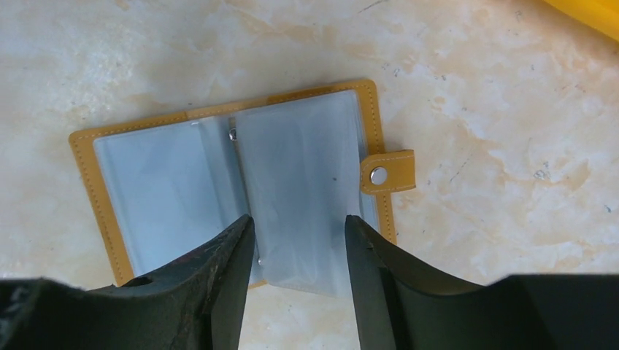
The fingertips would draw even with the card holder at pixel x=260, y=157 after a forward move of 3 centimeters.
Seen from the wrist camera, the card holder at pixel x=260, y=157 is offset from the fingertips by 2 centimeters to the left.
